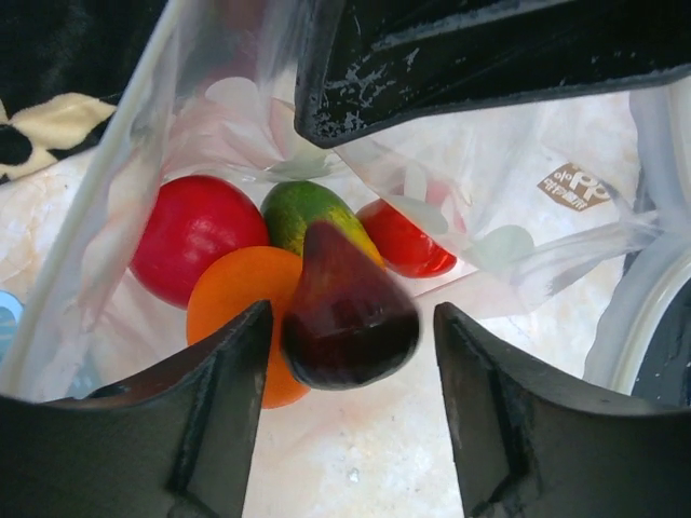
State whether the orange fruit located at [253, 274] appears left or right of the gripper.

left

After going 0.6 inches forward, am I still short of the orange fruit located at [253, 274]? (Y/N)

Y.

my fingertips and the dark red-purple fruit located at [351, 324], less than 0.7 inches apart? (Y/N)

N.

